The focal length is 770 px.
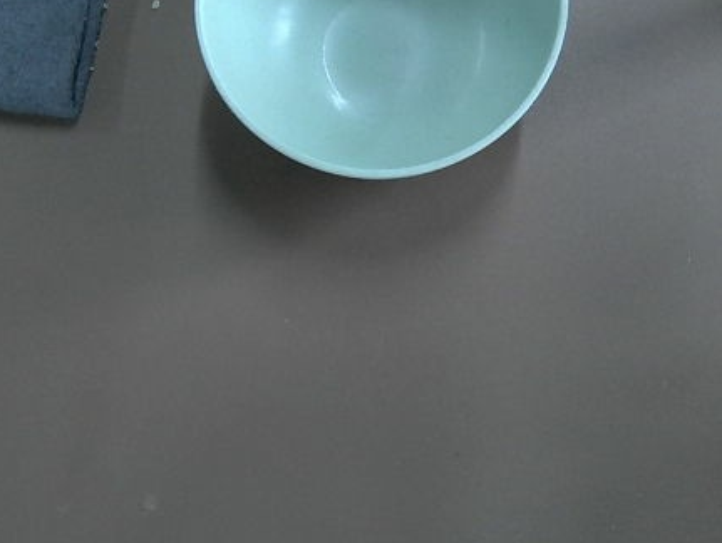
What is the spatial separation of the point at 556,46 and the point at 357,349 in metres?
0.142

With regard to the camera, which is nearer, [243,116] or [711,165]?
[243,116]

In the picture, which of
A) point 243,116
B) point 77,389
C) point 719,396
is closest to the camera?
point 243,116

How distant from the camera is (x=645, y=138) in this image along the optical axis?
0.317m

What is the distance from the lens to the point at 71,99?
0.329 metres

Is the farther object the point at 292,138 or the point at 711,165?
the point at 711,165

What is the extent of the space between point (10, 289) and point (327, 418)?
0.472 feet

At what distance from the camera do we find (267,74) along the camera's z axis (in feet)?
1.002

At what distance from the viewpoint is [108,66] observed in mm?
339

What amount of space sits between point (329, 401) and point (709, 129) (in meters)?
0.194

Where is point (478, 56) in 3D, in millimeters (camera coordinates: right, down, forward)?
(48, -88, 310)

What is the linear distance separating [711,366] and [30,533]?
0.280 m

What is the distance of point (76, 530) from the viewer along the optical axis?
321 mm

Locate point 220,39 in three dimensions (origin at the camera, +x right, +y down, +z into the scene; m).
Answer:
(-0.052, -0.086, 0.284)

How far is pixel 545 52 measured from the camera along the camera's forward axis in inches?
10.62

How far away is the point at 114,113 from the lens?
33.7cm

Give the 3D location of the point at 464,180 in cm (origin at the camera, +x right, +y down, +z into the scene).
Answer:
(4.4, -3.8, 32.2)

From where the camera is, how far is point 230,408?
1.052 ft

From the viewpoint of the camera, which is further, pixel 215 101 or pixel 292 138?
pixel 215 101

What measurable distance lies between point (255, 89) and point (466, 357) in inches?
5.31

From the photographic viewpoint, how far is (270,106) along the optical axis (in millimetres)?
294

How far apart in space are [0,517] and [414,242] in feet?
0.656

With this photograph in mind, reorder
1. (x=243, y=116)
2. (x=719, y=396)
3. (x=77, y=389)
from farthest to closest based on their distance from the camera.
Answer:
1. (x=77, y=389)
2. (x=719, y=396)
3. (x=243, y=116)
